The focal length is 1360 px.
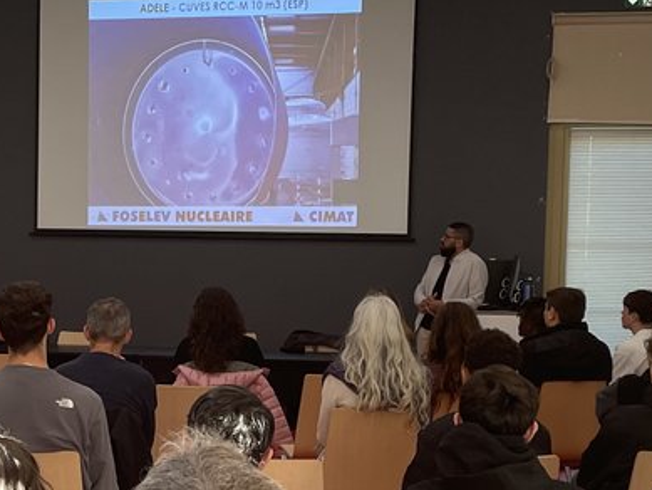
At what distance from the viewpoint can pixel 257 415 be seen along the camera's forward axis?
11.2 ft

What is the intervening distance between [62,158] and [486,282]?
352 centimetres

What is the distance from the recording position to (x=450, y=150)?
1072 centimetres

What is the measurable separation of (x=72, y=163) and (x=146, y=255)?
3.15 ft

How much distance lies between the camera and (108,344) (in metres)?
5.07

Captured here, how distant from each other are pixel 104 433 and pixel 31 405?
28 cm

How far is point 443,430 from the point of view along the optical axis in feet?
12.2

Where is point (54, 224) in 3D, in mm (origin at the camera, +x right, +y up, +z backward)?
(-2217, 175, -10942)

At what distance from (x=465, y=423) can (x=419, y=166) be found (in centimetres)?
721

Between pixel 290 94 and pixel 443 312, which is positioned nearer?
pixel 443 312

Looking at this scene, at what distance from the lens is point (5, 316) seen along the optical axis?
455 centimetres

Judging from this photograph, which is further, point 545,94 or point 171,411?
point 545,94

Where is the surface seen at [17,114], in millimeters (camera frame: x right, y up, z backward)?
(-2530, 1070, -11008)

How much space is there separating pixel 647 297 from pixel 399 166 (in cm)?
388

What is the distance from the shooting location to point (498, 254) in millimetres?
10749

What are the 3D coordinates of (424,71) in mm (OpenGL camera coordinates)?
(736, 1323, -10719)

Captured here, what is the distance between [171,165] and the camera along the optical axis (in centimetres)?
1079

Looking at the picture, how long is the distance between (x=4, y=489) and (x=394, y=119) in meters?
8.66

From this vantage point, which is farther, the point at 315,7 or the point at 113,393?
the point at 315,7

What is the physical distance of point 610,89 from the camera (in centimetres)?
1066

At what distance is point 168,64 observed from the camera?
10.7 metres
